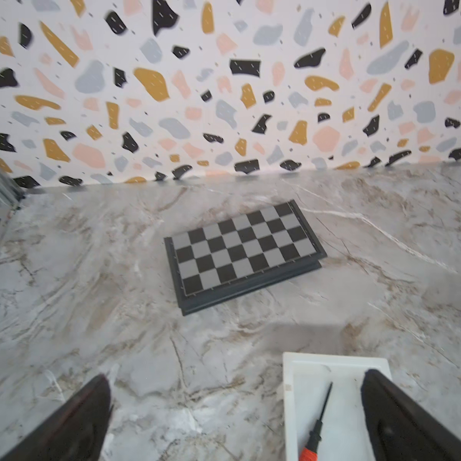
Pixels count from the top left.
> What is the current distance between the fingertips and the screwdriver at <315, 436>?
11.6 in away.
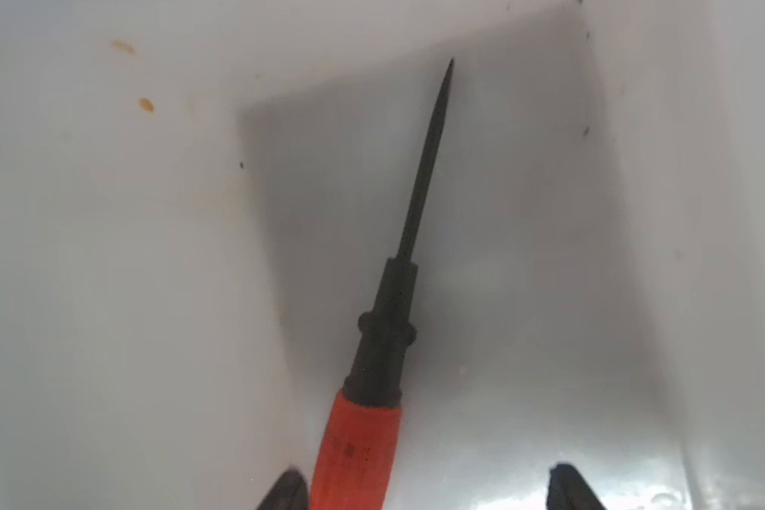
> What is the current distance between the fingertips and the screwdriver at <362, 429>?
1.3 in away.
